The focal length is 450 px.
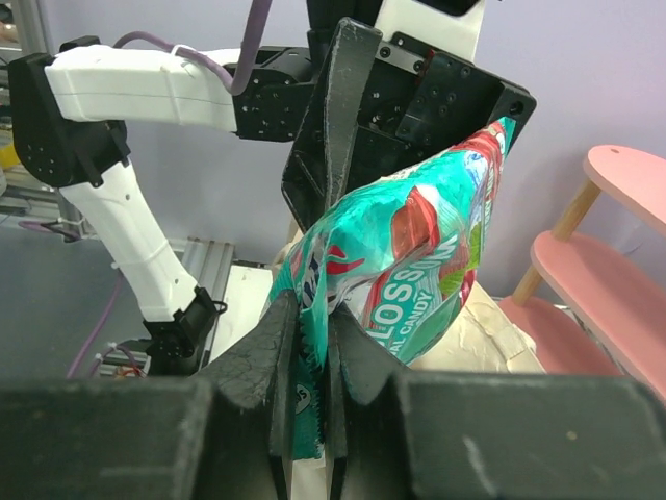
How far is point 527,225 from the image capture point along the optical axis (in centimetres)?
86.1

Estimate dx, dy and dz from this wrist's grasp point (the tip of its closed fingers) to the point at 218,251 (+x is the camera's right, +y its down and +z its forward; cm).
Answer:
(-21.5, -1.5, 71.9)

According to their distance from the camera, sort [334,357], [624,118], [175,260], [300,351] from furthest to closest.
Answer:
1. [624,118]
2. [175,260]
3. [300,351]
4. [334,357]

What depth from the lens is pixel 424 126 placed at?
25.8 centimetres

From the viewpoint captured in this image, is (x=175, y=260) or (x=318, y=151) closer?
(x=318, y=151)

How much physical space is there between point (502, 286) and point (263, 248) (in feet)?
1.663

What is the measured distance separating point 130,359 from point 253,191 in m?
0.346

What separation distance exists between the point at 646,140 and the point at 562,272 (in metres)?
0.269

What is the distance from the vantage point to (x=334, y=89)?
0.221 metres

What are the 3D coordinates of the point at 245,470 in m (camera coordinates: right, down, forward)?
(-0.010, 0.025, 0.051)

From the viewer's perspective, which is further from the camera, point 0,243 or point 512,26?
point 0,243

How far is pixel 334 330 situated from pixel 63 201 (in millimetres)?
860

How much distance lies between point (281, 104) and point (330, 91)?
123 millimetres

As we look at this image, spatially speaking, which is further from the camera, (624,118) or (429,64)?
(624,118)

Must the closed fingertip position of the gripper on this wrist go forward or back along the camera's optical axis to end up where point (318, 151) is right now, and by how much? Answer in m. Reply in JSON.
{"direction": "forward", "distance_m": 0.092}

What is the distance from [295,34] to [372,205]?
597 mm

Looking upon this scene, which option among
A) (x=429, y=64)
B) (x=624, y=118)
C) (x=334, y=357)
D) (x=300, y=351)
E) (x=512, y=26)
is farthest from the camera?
(x=624, y=118)

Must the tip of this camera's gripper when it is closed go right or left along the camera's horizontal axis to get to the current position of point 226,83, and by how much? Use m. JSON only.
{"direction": "left", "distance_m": 0.073}

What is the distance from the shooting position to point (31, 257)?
765mm

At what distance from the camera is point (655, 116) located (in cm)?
72.0

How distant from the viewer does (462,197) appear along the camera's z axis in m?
0.137

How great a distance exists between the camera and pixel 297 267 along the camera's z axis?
0.428ft

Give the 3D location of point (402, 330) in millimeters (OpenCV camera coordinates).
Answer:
(23, 27, 151)

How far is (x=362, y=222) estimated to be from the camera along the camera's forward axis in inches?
4.43

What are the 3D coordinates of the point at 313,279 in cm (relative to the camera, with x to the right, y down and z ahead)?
(-0.5, 0.8, 11.7)

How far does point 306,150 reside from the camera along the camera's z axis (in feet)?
0.810

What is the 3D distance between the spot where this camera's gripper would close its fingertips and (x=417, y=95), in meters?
0.152
